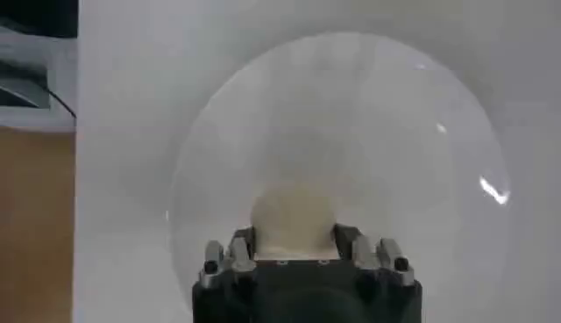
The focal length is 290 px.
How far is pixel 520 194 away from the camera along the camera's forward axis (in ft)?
1.075

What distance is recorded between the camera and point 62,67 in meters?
0.725

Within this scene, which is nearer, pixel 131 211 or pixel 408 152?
pixel 131 211

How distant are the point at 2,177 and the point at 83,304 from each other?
87.9cm

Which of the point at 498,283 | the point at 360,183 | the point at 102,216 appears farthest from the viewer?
the point at 498,283

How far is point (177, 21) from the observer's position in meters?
0.253

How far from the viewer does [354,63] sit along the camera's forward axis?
26.4 cm

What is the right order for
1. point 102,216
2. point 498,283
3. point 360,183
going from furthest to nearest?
point 498,283 → point 360,183 → point 102,216

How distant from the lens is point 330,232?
0.211m

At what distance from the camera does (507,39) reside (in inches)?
12.32

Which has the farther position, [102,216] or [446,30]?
[446,30]

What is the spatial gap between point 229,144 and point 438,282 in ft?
0.857

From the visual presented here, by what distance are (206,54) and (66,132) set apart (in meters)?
0.854

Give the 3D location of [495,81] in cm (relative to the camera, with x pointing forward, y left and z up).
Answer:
(31.4, -23.1, 9.4)

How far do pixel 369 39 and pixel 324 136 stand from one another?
0.094 meters

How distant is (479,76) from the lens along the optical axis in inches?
12.20

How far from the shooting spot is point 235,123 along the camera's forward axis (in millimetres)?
254

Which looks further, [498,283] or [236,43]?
[498,283]

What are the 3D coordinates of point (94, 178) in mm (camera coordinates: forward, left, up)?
(248, 163, -10)

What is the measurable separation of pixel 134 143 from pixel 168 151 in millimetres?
29

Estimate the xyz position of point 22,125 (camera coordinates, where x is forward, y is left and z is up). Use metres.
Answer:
(0.776, 0.707, 0.111)

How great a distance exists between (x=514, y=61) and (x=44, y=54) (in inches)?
37.51

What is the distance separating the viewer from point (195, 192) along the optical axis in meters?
0.250
